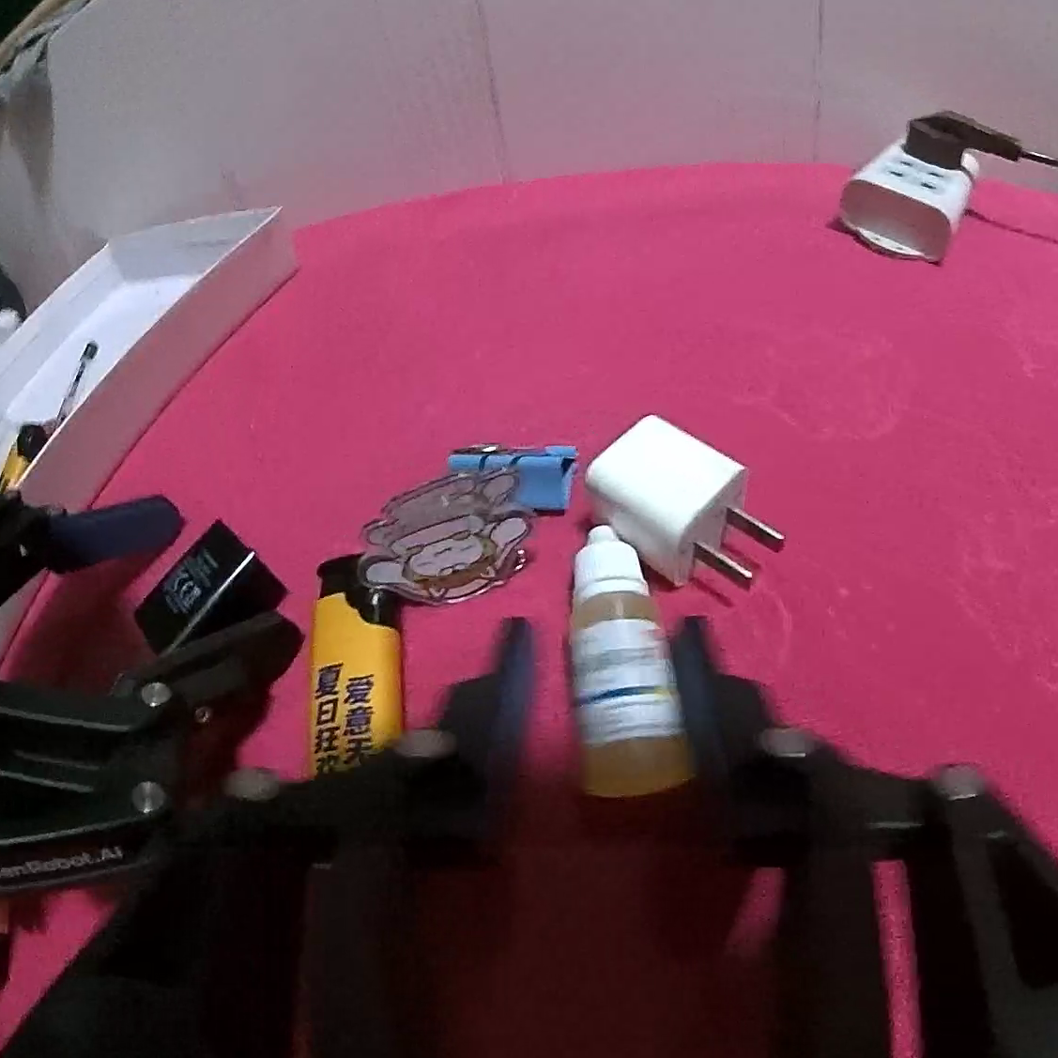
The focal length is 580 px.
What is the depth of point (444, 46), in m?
0.254
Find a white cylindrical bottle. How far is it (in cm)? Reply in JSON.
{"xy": [627, 706], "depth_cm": 10.2}
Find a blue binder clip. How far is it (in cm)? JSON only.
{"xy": [544, 468], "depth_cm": 15.1}
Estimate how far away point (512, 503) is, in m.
0.135
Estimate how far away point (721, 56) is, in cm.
26.1
